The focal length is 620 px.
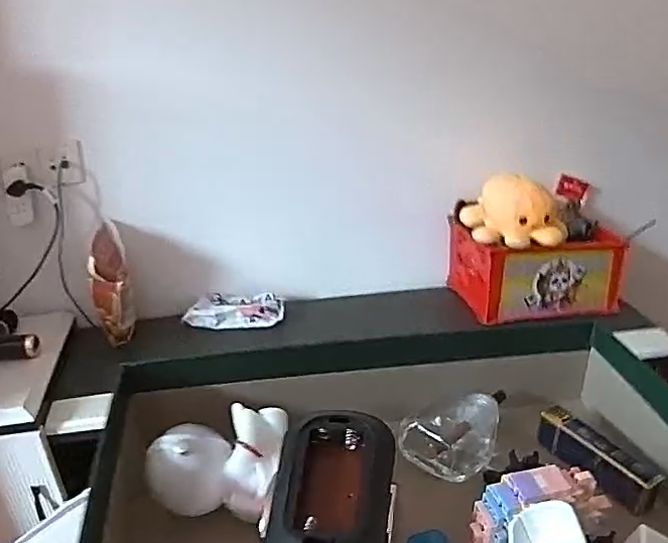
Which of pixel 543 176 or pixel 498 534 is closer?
pixel 498 534

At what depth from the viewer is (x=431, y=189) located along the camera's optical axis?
4.217 ft

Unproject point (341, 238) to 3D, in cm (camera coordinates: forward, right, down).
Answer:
(128.1, 1.4, -6.9)

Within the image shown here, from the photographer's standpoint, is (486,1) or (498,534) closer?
(498,534)

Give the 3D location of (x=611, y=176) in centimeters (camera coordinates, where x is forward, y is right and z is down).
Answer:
(135.7, 64.5, -24.7)

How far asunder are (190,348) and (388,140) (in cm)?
56.0

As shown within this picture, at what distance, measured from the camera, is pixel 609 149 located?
1.334 meters

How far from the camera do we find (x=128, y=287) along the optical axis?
1.157 meters

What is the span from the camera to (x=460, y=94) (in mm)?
1230

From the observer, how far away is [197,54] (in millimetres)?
1106

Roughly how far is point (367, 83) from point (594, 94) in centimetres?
52.4

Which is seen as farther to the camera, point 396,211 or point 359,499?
point 396,211

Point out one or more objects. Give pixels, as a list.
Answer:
- dark shelf (388,317)
- glass bottle (453,432)

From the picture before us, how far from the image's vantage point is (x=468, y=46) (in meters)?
1.200

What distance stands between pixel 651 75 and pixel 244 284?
1.060m

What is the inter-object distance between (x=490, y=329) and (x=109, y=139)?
3.202 feet

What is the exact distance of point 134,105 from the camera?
111.2cm

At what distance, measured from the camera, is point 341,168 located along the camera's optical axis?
1234mm
